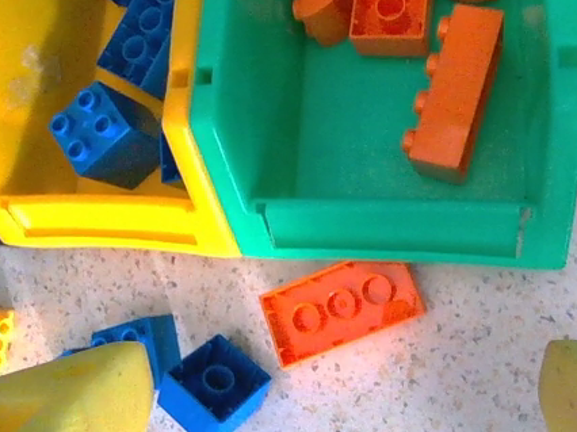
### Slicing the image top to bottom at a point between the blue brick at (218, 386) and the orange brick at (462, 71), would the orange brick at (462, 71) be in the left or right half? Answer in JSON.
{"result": "right"}

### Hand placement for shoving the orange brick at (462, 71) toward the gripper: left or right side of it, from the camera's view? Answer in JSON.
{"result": "right"}

